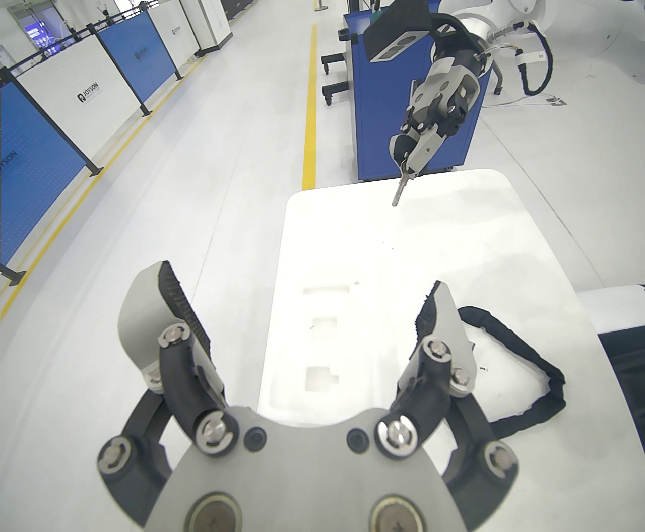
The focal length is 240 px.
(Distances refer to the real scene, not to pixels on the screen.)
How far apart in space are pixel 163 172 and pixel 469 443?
2.797 m

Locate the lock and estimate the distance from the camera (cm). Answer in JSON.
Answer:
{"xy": [529, 363], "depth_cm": 37.1}

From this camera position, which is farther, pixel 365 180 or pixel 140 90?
pixel 140 90

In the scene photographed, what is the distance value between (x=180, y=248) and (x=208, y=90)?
3.033 meters

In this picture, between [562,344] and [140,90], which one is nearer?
[562,344]

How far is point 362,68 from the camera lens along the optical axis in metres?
1.018

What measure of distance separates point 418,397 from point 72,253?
2.654 metres

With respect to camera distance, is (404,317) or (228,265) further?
(228,265)

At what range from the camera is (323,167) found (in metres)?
1.756

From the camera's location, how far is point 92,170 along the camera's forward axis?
2.571m

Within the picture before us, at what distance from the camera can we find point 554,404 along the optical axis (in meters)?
0.317

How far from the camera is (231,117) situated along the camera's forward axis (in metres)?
2.601

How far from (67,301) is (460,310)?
7.341ft

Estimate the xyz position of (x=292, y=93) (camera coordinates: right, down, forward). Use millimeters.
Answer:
(-187, -1969, 2615)

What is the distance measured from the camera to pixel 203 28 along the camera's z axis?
4298 millimetres

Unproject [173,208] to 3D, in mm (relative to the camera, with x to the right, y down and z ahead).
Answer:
(-1063, -483, 1864)

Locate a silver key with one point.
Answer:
(398, 193)

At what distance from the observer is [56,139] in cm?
219.3

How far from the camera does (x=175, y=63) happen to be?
153.53 inches

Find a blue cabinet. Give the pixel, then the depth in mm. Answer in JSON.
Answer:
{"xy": [373, 101], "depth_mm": 1129}
